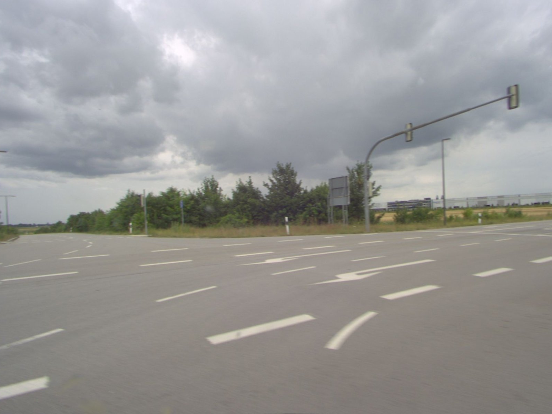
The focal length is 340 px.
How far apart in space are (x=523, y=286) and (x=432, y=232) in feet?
53.7

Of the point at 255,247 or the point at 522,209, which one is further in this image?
the point at 522,209

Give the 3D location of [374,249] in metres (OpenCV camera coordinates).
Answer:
(3.58, 1.50, 12.10)

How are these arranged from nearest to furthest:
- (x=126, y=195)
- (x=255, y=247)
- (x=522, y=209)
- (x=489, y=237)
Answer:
(x=255, y=247), (x=489, y=237), (x=126, y=195), (x=522, y=209)

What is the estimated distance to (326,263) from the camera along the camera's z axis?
9.33 meters

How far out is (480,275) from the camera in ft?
23.5

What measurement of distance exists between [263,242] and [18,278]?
9672 mm

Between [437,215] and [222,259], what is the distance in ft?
96.6

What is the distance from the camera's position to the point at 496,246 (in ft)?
41.2

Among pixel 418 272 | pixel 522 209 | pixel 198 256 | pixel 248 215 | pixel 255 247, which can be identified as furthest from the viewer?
pixel 522 209

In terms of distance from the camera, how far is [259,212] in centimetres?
3526

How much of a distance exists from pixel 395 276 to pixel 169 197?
31.7m

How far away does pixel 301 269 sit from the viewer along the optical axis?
27.6ft

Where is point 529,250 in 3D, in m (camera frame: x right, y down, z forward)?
(8.69, 1.42, 11.27)

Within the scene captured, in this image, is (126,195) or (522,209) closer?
(126,195)

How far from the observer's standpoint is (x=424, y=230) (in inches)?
901

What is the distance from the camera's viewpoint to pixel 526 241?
14.0 metres

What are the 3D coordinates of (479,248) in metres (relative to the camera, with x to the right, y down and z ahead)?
(7.34, 1.45, 11.93)

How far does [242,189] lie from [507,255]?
27.7 metres

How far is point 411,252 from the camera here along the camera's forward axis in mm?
11337

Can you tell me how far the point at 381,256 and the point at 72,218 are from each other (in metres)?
82.5

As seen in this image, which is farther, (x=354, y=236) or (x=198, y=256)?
(x=354, y=236)

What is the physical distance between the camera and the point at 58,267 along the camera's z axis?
31.5 ft
